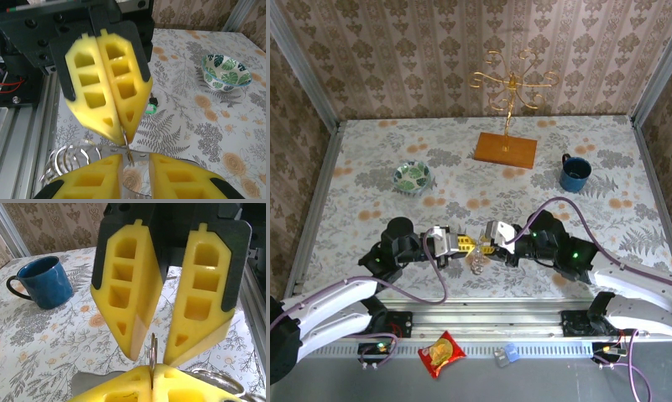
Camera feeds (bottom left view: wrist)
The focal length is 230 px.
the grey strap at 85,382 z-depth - 319 millimeters.
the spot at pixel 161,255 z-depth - 138 millimeters.
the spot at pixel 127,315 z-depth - 105 millimeters.
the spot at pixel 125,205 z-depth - 117 millimeters.
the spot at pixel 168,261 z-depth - 157 millimeters.
